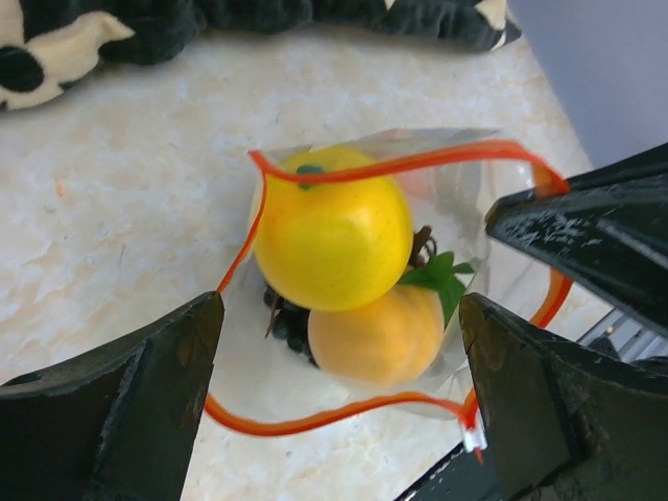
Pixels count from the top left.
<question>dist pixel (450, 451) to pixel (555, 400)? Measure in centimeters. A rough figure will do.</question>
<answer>35 cm</answer>
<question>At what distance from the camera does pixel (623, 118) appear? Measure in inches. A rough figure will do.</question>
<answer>23 in</answer>
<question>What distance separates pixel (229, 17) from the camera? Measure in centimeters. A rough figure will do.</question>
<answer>34 cm</answer>
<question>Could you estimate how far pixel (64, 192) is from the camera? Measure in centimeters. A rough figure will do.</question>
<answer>31 cm</answer>
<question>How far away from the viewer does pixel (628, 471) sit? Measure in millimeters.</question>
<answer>63 mm</answer>
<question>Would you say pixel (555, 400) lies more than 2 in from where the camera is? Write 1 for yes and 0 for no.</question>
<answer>1</answer>
